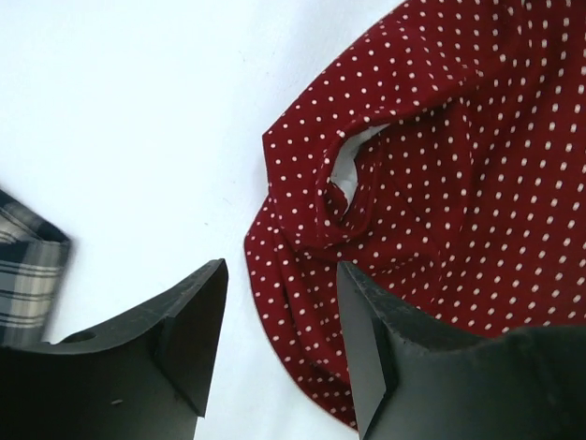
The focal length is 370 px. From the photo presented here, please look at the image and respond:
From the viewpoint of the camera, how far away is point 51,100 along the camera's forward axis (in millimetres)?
376

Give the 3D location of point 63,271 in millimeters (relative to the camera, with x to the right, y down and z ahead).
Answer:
(-230, 51, 363)

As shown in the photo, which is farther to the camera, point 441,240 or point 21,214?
point 21,214

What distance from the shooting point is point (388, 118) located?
0.226m

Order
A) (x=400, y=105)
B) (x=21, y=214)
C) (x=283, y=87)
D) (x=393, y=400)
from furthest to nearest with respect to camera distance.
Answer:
1. (x=21, y=214)
2. (x=283, y=87)
3. (x=400, y=105)
4. (x=393, y=400)

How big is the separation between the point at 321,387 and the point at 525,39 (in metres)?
0.271

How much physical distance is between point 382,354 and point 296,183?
19.4 centimetres

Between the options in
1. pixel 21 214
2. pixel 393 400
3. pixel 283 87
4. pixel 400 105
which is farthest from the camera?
pixel 21 214

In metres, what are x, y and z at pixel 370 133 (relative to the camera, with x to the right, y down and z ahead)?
(0.052, -0.058, 0.247)

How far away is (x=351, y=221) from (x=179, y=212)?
166mm

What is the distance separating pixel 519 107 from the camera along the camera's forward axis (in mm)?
242

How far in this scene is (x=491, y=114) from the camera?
244 mm

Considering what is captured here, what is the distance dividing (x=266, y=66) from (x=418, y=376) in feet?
1.033

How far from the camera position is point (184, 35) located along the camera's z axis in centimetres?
34.1

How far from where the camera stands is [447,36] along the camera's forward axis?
247mm

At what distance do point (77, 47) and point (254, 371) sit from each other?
1.182 feet

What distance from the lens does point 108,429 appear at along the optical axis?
2.36 inches

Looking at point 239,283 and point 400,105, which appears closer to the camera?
point 400,105

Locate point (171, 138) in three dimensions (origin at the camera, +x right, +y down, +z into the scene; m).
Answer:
(-0.112, -0.076, 0.340)

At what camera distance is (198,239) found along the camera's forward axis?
1.079 ft

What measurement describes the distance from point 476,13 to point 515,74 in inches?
1.96

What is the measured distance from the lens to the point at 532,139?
24.0cm

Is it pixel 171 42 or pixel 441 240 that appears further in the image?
pixel 171 42
